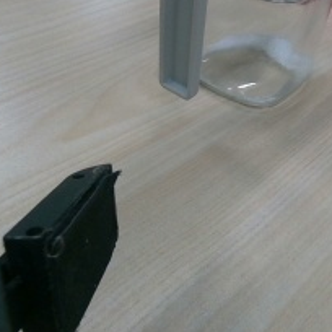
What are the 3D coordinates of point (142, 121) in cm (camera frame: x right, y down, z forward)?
(-1.2, -2.5, 20.2)

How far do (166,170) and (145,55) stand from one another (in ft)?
0.348

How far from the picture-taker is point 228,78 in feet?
0.657

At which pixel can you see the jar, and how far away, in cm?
(262,52), 17.9 cm

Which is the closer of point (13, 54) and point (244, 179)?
point (244, 179)

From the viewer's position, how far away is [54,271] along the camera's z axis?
2.71 inches

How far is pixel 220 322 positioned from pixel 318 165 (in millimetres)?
96

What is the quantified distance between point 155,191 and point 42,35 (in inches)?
6.59

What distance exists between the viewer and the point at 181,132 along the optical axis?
0.195 meters

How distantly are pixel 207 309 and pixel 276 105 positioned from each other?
0.130 m

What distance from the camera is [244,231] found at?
0.152 m

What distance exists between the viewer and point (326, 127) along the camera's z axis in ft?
0.639

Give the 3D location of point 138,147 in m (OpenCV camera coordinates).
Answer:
(-0.013, -0.010, 0.188)

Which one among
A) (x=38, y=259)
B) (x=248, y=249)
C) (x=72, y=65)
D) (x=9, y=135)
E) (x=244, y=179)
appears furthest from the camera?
(x=72, y=65)

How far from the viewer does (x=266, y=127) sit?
19.6 cm

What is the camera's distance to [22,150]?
189mm

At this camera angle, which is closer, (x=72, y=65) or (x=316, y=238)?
(x=316, y=238)

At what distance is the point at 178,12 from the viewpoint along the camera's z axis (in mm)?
153
